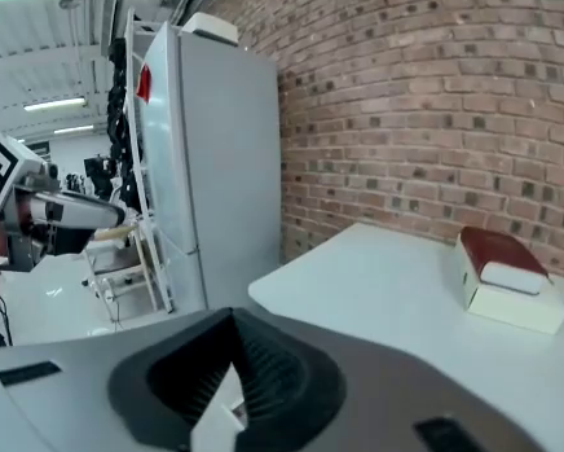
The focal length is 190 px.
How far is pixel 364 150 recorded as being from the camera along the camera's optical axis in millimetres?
751

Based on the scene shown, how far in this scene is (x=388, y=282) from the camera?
1.501ft

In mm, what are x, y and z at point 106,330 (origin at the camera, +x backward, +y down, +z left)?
(-930, 774, 1162)

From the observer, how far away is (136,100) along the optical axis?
785 millimetres

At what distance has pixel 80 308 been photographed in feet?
3.334

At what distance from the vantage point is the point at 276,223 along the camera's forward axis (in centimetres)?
105.8

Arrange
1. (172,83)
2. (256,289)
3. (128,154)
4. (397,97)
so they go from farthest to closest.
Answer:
1. (128,154)
2. (397,97)
3. (172,83)
4. (256,289)

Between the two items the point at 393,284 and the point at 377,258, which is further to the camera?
the point at 377,258

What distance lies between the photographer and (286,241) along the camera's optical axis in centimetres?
117.9

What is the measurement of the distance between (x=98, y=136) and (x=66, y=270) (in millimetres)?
4176

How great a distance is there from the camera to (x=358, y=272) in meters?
0.504

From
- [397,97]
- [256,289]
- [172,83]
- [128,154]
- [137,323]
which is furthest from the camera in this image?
[137,323]

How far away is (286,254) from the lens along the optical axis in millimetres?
1208

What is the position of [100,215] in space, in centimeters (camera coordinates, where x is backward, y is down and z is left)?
(-14.9, -0.8, 18.9)

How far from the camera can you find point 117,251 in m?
1.164

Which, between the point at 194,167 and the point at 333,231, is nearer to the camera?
the point at 194,167

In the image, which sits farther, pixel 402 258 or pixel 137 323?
pixel 137 323

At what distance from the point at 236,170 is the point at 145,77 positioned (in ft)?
1.844

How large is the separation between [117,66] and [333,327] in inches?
59.28

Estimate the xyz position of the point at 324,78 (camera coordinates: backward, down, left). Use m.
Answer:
(-0.742, -0.640, -0.214)

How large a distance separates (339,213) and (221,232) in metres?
0.535

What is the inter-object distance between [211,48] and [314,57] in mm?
468

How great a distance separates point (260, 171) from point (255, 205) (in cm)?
16.0
